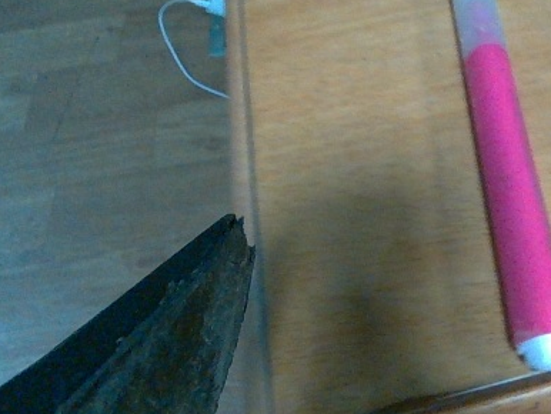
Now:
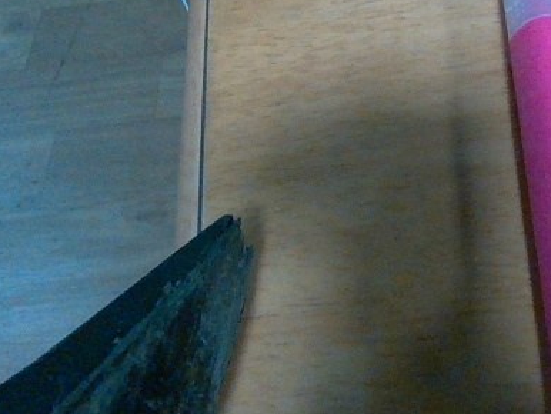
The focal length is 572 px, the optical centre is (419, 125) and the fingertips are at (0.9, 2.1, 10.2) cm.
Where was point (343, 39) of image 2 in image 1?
[345, 68]
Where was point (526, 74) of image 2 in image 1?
[476, 83]
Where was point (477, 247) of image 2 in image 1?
[448, 200]
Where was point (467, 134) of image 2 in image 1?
[437, 127]
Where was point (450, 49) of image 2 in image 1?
[423, 70]
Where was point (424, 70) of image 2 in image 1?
[405, 86]
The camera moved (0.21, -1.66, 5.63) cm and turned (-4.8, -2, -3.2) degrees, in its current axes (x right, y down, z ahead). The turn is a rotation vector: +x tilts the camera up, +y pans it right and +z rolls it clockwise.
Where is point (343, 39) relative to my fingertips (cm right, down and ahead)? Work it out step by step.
Same point in image 1: (345, 68)
Lens distortion: small
With the camera's turn undone = (345, 68) rotated by (4.8, 2, 3.2) degrees = (369, 16)
Shift in x = 369 - 343 = 26 px
Pixels from centre = 369 - 419 = -50 px
Depth = (focal length * move right - pixels from centre * move ahead) / shift = (572 * 0.21 - (-50) * 5.63) / 26 = (120.12 - (-281.5)) / 26 = 401.62 / 26 = 15.4 cm
Right of the camera = (x - centre x) * depth / focal length = (343 - 419) * 15.4 / 572 = -2.0 cm
Down from the camera = (y - centre y) * depth / focal length = (39 - 125) * 15.4 / 572 = -2.3 cm
Offset = (right, down, depth) - fingertips = (-2.0, -2.3, 15.4) - (0.9, 2.1, 10.2) = (-2.9, -4.4, 5.2) cm
Between the fingers? no
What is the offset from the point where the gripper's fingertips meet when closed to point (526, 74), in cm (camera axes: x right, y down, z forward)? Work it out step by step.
Same point in image 1: (476, 83)
Lens distortion: small
With the camera's turn undone = (476, 83) rotated by (4.8, 2, 3.2) degrees = (501, 38)
Shift in y = 38 - 74 = -36 px
Pixels from centre = 38 - 125 = -87 px
Depth = (focal length * move down - pixels from centre * move ahead) / shift = (572 * (-1.66) - (-87) * 5.63) / (-36) = (-949.52 - (-489.81)) / (-36) = -459.71 / (-36) = 12.8 cm
Right of the camera = (x - centre x) * depth / focal length = (526 - 419) * 12.8 / 572 = 2.4 cm
Down from the camera = (y - centre y) * depth / focal length = (74 - 125) * 12.8 / 572 = -1.1 cm
Offset = (right, down, depth) - fingertips = (2.4, -1.1, 12.8) - (0.9, 2.1, 10.2) = (1.5, -3.2, 2.6) cm
Between the fingers? no
